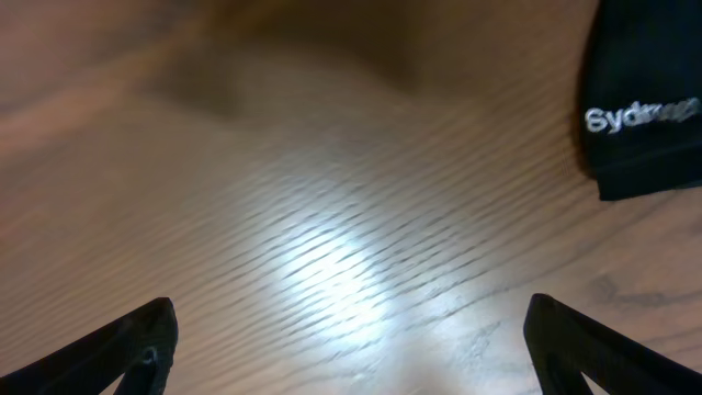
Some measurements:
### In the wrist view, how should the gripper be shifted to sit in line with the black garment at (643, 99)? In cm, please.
Jog 11.5 cm to the right and 4.8 cm up.

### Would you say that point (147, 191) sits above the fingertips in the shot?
Yes.

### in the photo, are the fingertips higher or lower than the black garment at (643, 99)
In the photo, the fingertips appear lower than the black garment at (643, 99).

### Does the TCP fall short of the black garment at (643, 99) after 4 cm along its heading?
yes

